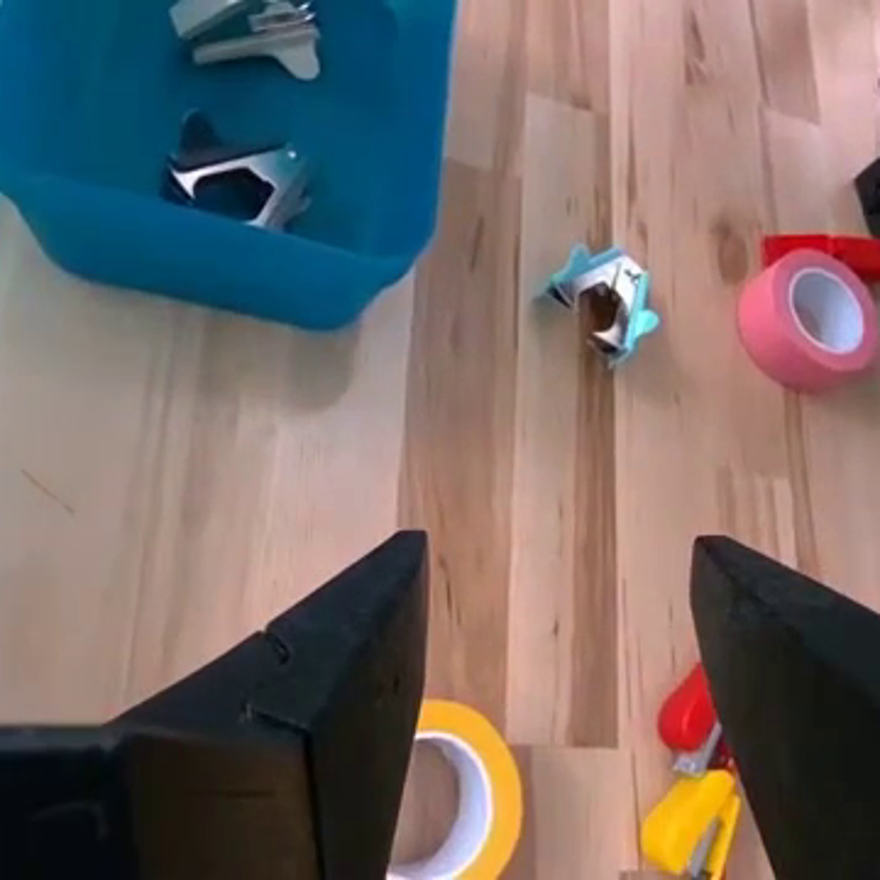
Determine the axial distance between the fingertips and the yellow tape @ (x=495, y=839). (Unit: mm) Roughly is fine.
Answer:
85
Determine the axial distance between the fingertips and the pink tape @ (x=810, y=309). (Unit: mm) Roughly is fine.
Answer:
268
what's the side-to-side gap from the fingers to the yellow tape @ (x=495, y=839)
(Unit: mm) Roughly is fine. Use signs: + is right.
Answer:
-11
what's the side-to-side gap from the fingers to the pink tape @ (x=810, y=309)
(Unit: mm) Roughly is fine. Positive means right.
Answer:
134
Estimate the vertical offset, in the tool frame, from the end-effector axis to the yellow tape @ (x=495, y=839). (Unit: mm) Roughly is fine. Use signs: + is down.
Answer:
136
